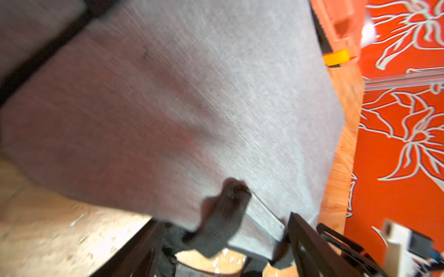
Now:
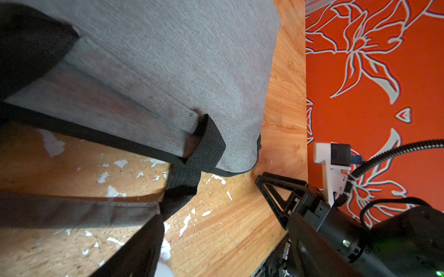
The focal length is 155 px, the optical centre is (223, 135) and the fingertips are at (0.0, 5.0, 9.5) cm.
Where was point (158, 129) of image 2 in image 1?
[265, 242]
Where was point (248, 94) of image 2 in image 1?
[314, 198]
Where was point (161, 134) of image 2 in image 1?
[266, 245]
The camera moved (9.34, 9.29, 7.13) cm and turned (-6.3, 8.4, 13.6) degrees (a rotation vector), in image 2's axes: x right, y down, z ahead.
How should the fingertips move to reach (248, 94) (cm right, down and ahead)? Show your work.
Match in image 1: (314, 198)
Lens distortion: small, but non-square pixels can throw off triangulation
Estimated depth ≈ 22.2 cm
Right of the camera ≈ 3.5 cm
Down from the camera ≈ -5.4 cm
From the fingertips = (right, down, depth) - fingertips = (3.5, -5.4, 22.2) - (0.0, 5.0, 9.5) = (3.5, -10.4, 12.7) cm
If I closed now, would that point be between the fingertips? no
